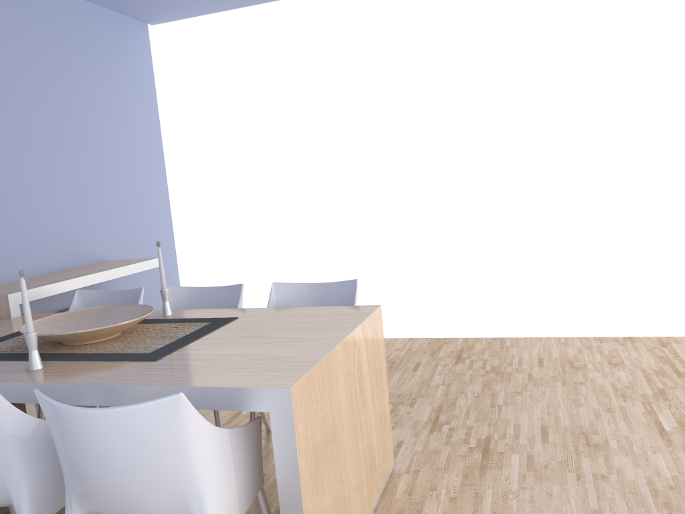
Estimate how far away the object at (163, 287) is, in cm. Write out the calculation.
Endpoints: (157, 241), (167, 316)
True size ~ 34.3 cm
Size in pixels = sqrt((167 - 157)**2 + (316 - 241)**2) = 76 px
Focal length ~ 590 px
Depth = focal length * true size / size in pixels = 590 * 34.3 / 76 = 266.3 cm
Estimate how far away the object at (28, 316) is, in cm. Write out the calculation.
Endpoints: (20, 266), (32, 371)
True size ~ 34.7 cm
Size in pixels = sqrt((32 - 20)**2 + (371 - 266)**2) = 106 px
Depth = focal length * true size / size in pixels = 590 * 34.7 / 106 = 193.1 cm
